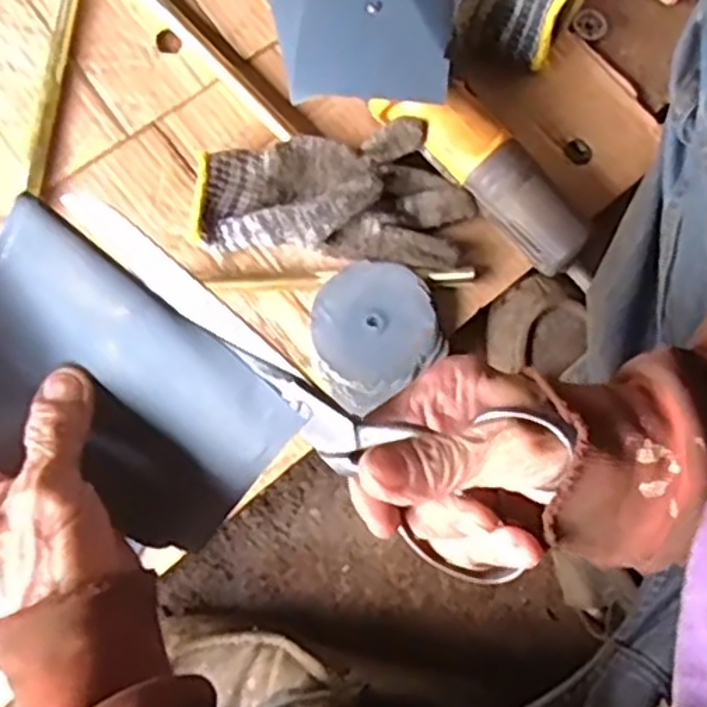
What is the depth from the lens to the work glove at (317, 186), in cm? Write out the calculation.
Opposite edges: (197, 182), (476, 204)
True span across the line of sight ≈ 22.6 cm
Span in pixels = √((476 − 197)² + (204 − 182)²) = 280 px
Focal length ≈ 830 px
Depth = focal length × true span / span in pixels = 830 × 22.6 / 280 = 67.0 cm
